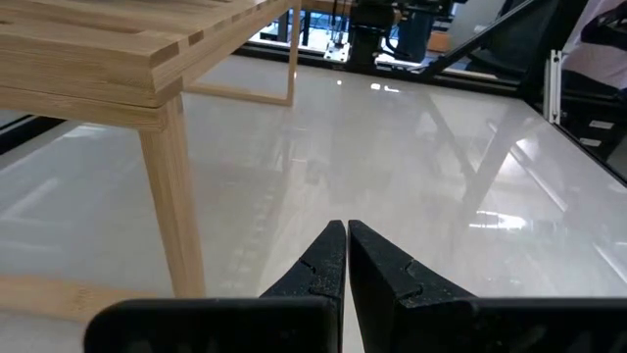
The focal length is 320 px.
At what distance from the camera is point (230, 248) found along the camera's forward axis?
256mm

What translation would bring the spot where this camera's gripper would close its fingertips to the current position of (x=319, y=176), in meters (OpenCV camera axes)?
(-0.006, -0.022, 0.248)

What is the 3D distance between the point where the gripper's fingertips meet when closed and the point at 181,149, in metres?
0.078

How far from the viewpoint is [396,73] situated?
2.293 feet

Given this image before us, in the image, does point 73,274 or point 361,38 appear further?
point 361,38

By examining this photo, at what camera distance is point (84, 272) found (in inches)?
8.67

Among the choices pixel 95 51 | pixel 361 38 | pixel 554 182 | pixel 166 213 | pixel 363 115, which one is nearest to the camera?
pixel 95 51

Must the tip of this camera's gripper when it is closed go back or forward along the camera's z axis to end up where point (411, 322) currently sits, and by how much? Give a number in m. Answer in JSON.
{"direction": "back", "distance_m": 0.056}

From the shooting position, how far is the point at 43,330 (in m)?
0.182

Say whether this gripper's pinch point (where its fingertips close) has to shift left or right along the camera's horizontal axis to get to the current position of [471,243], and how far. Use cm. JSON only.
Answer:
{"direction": "right", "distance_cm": 13.7}

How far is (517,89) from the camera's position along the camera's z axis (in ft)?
2.289

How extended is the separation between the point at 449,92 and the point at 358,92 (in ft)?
0.732

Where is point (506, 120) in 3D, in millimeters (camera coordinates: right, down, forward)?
(357, -112, 591)

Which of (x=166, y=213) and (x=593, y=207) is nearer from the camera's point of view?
(x=166, y=213)

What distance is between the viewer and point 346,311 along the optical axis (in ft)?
0.736

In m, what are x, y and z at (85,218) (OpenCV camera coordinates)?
(-0.192, 0.032, 0.261)

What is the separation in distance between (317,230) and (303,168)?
10.1 centimetres

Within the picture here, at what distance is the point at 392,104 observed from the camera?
57.5 centimetres

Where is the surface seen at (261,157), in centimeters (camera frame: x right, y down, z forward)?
(-6.5, -2.6, 37.6)

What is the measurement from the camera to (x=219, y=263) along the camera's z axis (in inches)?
9.55

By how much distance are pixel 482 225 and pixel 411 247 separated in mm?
94

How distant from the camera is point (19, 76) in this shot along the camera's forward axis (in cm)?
10.4

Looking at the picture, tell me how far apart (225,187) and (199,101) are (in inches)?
8.85

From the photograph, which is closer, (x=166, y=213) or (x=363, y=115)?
(x=166, y=213)

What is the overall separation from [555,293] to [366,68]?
1.844ft

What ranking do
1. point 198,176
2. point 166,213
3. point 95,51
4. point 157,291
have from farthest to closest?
point 198,176, point 157,291, point 166,213, point 95,51

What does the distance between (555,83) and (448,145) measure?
1.093 ft
